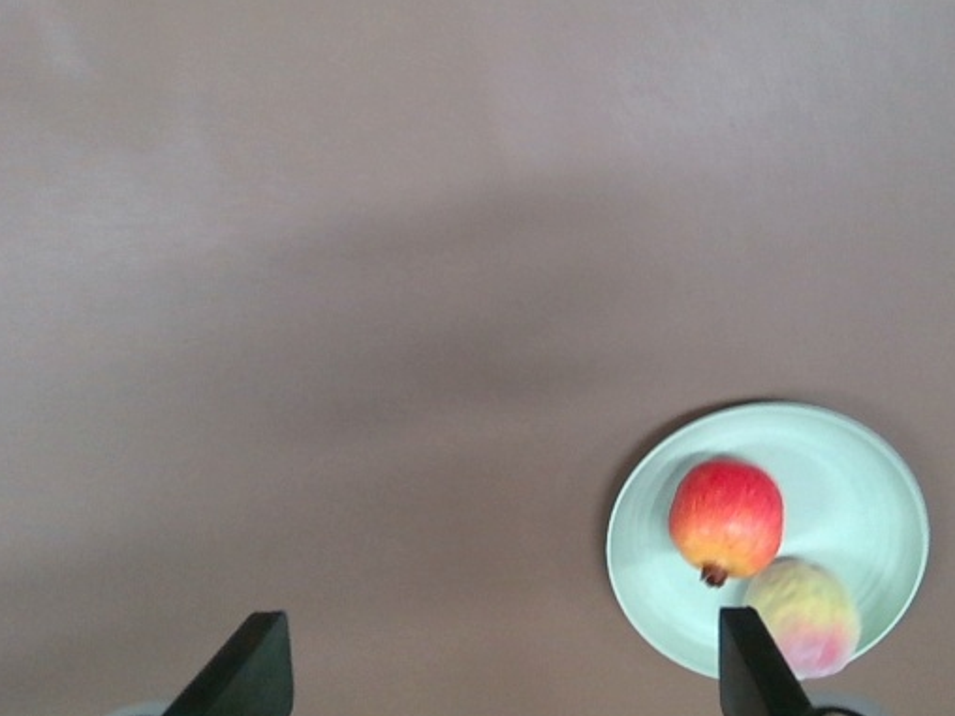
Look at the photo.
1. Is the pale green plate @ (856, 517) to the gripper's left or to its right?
Right.
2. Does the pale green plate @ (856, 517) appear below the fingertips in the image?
No.
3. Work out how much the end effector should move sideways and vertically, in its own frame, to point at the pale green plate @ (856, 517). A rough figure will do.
Right 0.23 m and down 0.10 m.
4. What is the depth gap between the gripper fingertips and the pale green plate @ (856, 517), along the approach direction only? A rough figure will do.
About 0.35 m.
